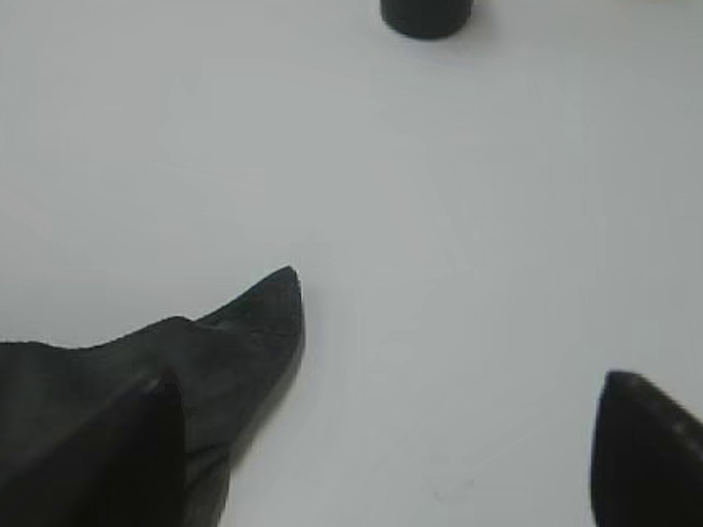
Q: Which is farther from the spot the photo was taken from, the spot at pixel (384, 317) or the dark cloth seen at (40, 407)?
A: That's the spot at pixel (384, 317).
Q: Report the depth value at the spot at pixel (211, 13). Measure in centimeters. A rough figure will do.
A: Depth: 46 cm.
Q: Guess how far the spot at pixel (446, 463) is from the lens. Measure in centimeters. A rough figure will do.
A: It's roughly 31 cm from the lens.
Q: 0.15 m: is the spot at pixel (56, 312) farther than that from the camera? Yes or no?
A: Yes.
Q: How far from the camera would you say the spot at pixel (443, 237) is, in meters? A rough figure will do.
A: Maybe 0.38 m.
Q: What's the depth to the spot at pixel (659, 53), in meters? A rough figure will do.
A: 0.48 m or so.
